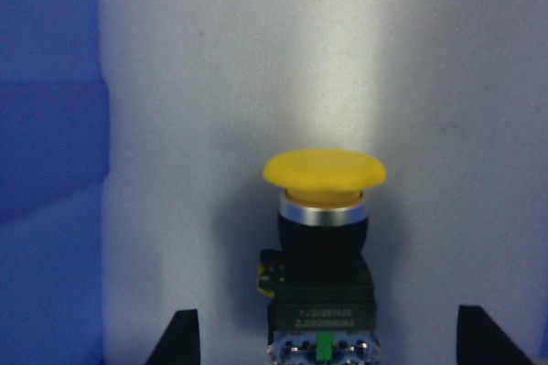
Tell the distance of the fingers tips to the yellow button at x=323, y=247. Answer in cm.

4.1

